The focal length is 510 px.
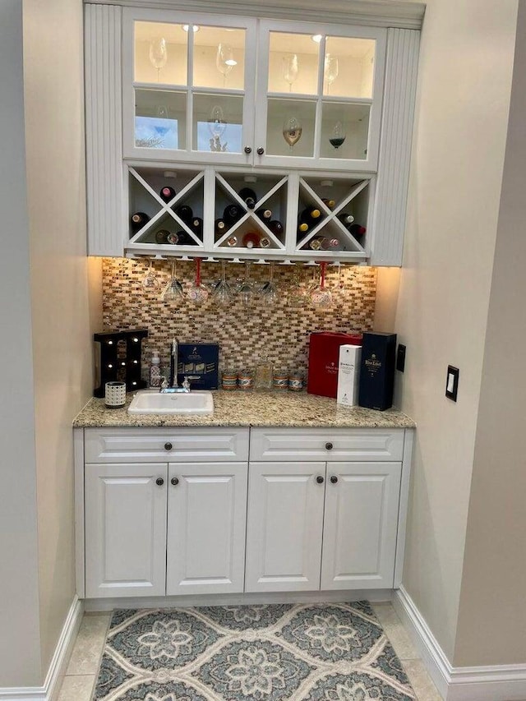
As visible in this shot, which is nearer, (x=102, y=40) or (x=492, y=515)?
(x=492, y=515)

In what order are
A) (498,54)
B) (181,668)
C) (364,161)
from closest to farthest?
1. (498,54)
2. (181,668)
3. (364,161)

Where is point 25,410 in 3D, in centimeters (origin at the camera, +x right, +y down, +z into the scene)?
(-76, 19, 164)

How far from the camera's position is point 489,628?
193cm

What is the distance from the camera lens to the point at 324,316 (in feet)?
9.57

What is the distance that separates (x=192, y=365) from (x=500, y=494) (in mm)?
1604

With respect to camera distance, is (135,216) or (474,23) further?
(135,216)

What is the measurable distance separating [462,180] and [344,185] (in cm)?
82

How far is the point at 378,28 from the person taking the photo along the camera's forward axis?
92.7 inches

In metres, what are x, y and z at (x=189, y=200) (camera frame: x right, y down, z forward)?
(-0.38, -0.77, 2.65)

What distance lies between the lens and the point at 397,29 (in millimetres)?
2350

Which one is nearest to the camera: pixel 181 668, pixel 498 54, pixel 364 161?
pixel 498 54

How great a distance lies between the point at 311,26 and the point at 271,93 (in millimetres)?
341

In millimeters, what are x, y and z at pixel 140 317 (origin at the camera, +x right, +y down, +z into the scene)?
(-661, -178, 2789)

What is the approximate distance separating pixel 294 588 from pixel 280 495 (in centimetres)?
46

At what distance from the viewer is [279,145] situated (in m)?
2.43

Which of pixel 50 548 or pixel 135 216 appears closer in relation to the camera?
pixel 50 548

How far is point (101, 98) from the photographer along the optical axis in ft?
7.52

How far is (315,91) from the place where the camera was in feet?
7.88

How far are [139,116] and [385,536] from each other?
2.25 m

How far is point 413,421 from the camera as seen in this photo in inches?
93.0

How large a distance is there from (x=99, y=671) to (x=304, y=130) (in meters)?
2.49

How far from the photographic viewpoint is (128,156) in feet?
7.71
